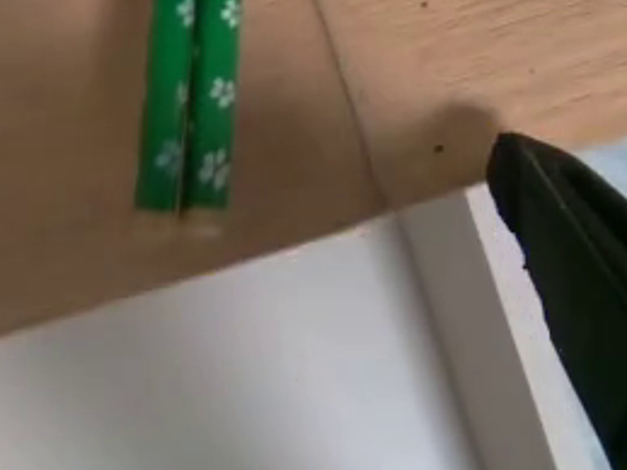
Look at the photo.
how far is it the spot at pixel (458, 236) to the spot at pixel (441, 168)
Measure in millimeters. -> Approximately 315 mm
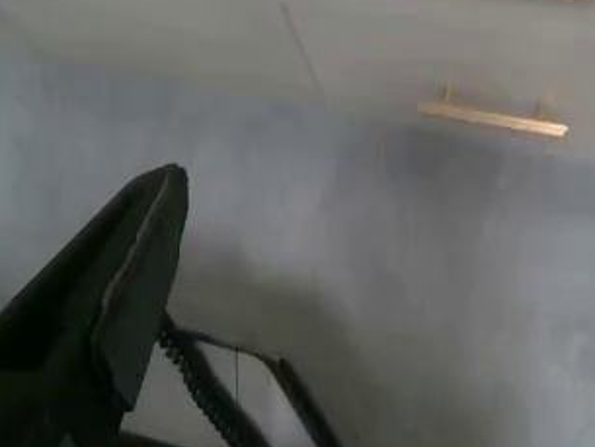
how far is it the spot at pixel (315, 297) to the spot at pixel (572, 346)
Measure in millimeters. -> Approximately 314 mm
